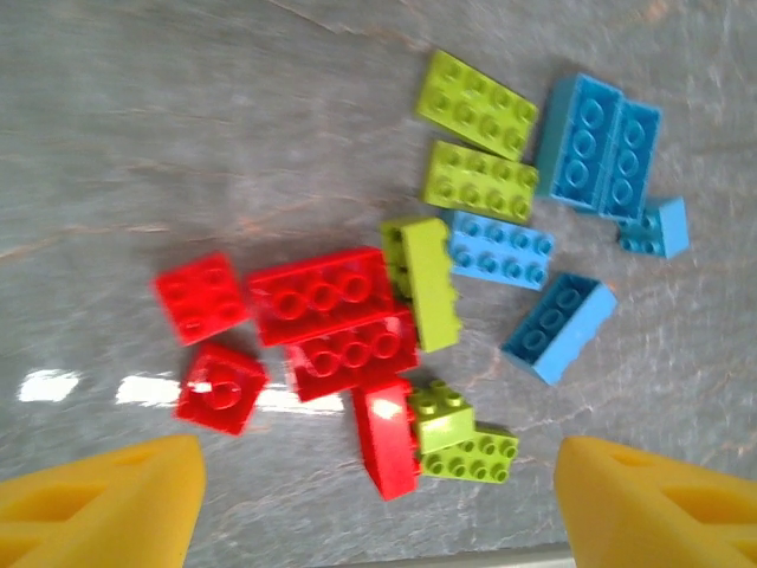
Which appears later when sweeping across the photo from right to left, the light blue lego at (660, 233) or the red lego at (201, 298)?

the red lego

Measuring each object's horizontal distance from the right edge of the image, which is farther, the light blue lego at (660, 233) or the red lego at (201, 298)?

the red lego

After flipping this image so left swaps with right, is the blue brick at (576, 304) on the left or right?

left

